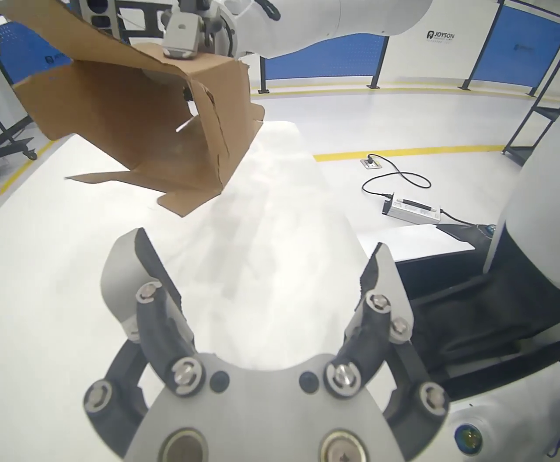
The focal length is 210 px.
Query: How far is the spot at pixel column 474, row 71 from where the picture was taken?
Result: About 102.5 in
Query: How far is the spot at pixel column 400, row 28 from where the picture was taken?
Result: About 12.4 in
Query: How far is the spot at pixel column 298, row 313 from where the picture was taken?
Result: About 8.8 in
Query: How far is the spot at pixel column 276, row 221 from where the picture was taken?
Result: About 12.4 in
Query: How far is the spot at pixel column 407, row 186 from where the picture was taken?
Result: About 52.0 in
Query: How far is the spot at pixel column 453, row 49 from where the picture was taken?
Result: About 95.6 in
